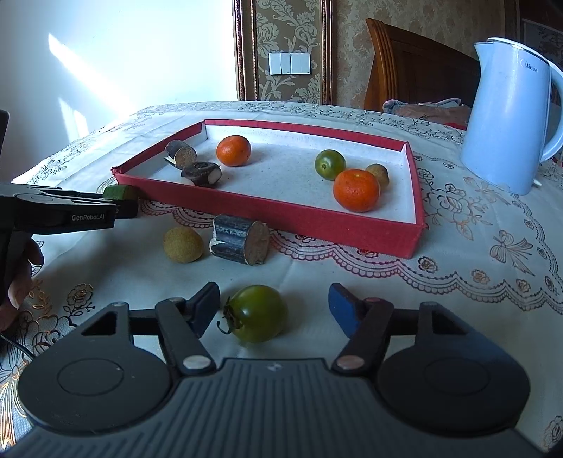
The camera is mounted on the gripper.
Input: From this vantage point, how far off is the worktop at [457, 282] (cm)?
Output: approx. 16.3 cm
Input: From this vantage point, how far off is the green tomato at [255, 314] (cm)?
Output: approx. 12.9 cm
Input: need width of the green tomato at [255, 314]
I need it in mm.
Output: approx. 33 mm
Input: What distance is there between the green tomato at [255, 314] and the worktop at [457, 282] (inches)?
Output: approx. 6.2 in
